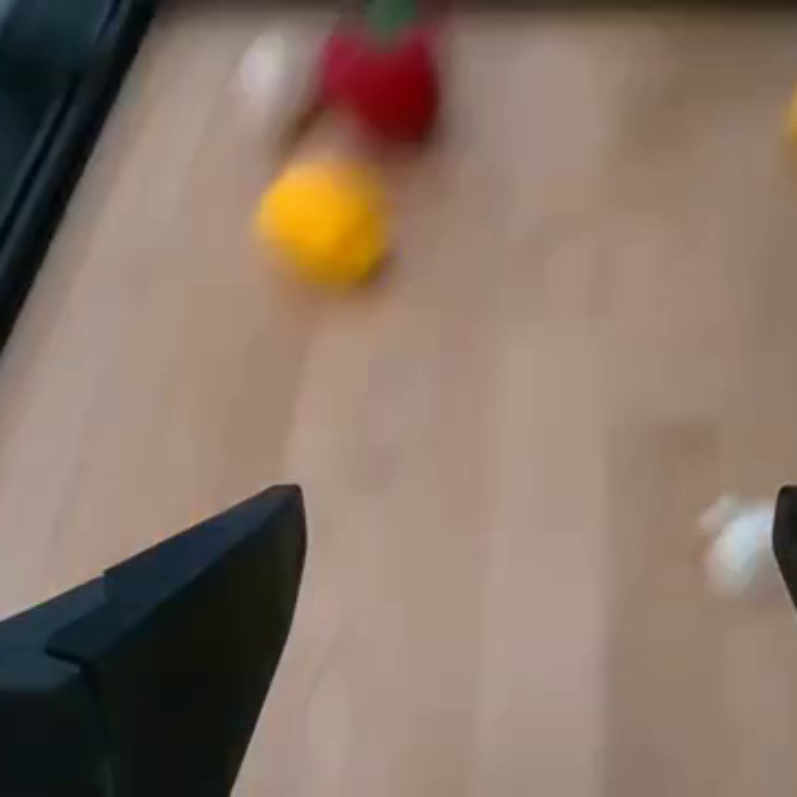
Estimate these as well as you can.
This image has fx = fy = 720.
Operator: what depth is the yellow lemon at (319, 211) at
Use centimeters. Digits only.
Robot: 33
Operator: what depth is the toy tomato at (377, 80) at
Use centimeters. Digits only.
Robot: 36
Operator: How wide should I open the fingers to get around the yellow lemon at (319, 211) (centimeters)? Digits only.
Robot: 6
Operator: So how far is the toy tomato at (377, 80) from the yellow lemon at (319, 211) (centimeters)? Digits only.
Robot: 8
